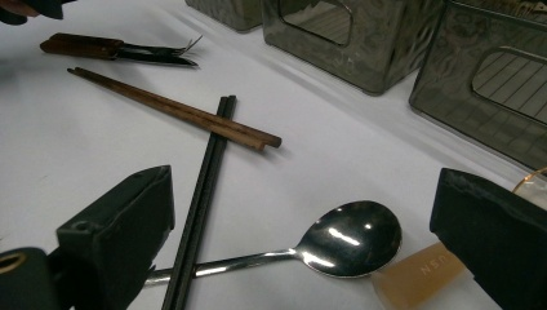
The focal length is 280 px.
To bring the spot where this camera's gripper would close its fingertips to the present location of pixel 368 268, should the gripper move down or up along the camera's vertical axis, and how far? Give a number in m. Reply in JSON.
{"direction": "down", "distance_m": 0.046}

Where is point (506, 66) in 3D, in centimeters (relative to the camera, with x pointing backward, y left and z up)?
(-23.8, -19.9, 7.6)

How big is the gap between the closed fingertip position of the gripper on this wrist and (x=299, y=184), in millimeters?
66

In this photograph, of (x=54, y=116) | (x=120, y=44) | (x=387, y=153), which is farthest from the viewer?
(x=120, y=44)

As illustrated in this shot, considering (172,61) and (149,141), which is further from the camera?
(172,61)

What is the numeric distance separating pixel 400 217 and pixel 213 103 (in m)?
0.167

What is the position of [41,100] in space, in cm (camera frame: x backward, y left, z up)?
(-26.5, 22.1, 5.2)

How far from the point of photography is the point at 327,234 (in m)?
0.139

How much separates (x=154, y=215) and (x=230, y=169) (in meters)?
0.116

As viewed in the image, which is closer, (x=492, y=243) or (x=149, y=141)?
(x=492, y=243)

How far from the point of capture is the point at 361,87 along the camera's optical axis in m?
0.231

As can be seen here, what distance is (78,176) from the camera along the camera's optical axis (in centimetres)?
19.7

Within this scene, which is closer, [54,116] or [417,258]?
[417,258]

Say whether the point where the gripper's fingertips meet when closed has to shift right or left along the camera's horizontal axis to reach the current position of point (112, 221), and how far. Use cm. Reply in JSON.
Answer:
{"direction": "left", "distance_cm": 4.2}

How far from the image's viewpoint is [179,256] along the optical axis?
0.485 feet

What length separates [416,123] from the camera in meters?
0.204

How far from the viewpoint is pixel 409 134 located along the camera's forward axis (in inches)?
7.76

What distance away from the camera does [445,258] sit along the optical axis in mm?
125

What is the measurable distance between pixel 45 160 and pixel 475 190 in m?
0.263

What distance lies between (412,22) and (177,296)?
0.226 metres

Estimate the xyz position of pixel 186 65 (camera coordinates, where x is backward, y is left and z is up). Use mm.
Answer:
(-285, 89, 92)

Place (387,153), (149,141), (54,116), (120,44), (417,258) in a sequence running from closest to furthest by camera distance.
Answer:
(417,258) < (387,153) < (149,141) < (54,116) < (120,44)

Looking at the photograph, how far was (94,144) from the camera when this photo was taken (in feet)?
0.715

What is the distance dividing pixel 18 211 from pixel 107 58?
0.190m

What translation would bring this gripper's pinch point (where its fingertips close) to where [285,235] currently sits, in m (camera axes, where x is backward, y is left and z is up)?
(-0.042, 0.002, -0.038)

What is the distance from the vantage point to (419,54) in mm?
235
